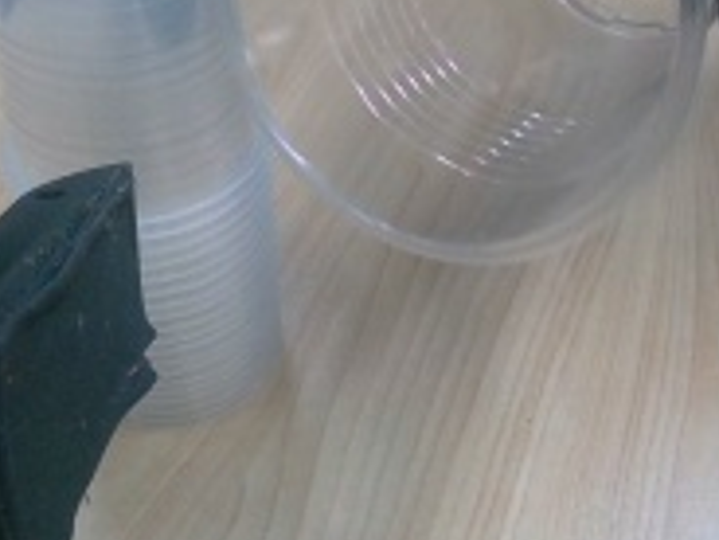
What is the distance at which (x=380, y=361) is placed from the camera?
0.291 m

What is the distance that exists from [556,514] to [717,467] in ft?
0.181

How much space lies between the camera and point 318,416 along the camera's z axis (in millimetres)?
277

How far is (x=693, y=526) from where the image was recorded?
25.6 centimetres

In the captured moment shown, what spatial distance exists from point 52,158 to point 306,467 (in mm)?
123

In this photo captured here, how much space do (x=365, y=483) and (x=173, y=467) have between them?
0.058m

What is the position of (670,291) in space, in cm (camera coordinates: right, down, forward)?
(11.5, 0.8, 31.8)

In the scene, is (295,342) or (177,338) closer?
(177,338)

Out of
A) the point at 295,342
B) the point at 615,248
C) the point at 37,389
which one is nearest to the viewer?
the point at 37,389

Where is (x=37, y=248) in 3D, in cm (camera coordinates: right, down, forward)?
(-3.0, -0.2, 8.0)

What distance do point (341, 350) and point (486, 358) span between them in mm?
49

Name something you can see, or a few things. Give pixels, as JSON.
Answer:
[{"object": "cup", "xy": [466, 21]}]

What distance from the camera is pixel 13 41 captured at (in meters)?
0.181

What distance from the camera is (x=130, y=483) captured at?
0.260 m

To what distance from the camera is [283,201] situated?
0.342m

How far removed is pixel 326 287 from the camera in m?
0.312

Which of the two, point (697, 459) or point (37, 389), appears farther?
point (697, 459)

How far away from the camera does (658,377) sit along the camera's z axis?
0.291 m
